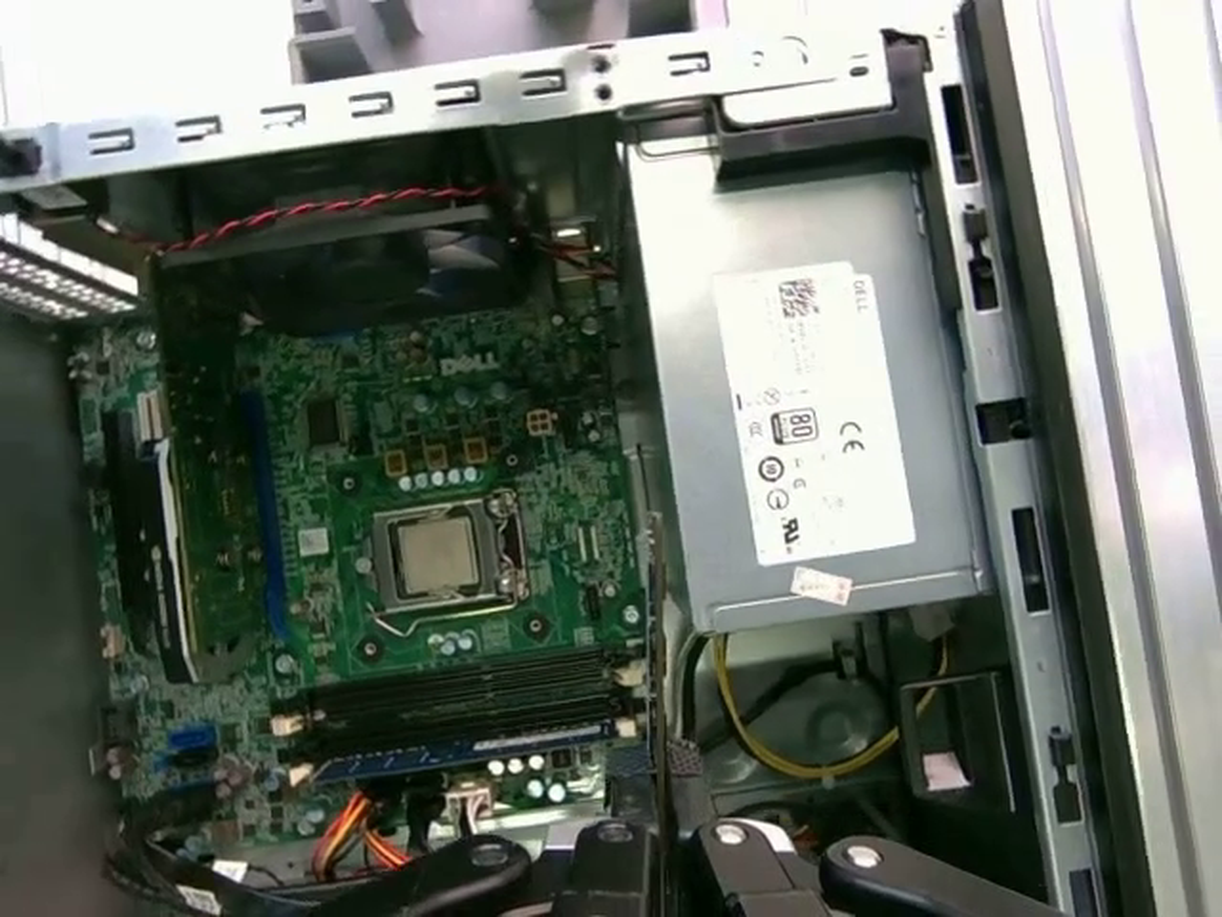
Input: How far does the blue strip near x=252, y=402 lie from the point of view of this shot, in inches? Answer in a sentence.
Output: The blue strip near x=252, y=402 appears at a camera distance of 13.2in.
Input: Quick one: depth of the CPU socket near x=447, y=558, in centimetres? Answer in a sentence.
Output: Relative to the camera, the CPU socket near x=447, y=558 sits at a depth of 33.5cm.
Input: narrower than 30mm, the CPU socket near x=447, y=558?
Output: nope
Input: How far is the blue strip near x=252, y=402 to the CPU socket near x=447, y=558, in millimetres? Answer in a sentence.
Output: A string stretched from the blue strip near x=252, y=402 to the CPU socket near x=447, y=558 would measure 111mm.
